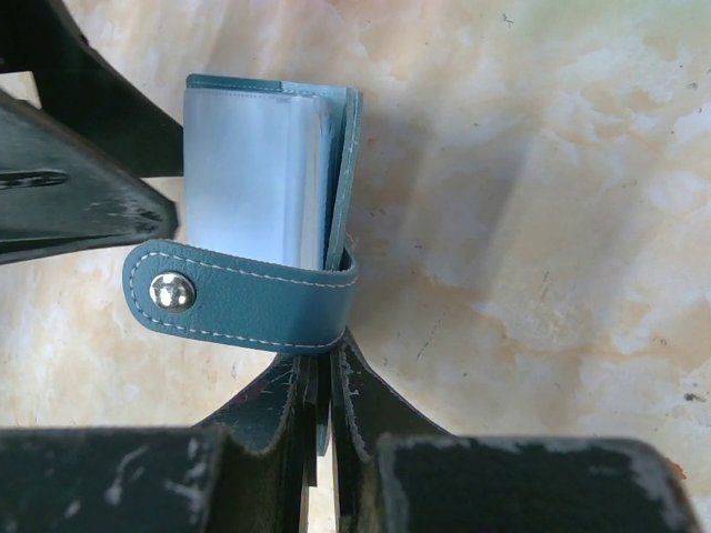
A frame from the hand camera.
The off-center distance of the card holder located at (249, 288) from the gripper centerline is 15 millimeters left.
